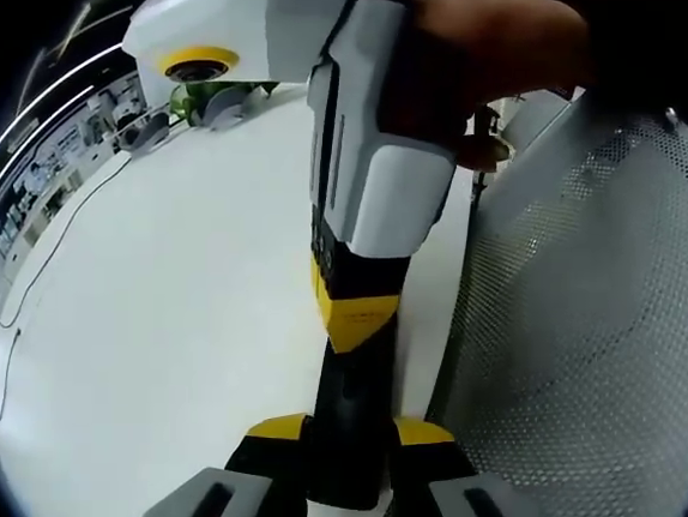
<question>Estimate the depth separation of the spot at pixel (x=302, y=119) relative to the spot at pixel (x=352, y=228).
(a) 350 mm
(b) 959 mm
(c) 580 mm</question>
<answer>a</answer>
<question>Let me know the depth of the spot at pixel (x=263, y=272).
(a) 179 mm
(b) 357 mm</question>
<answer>a</answer>
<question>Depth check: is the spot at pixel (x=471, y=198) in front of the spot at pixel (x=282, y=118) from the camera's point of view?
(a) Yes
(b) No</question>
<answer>a</answer>
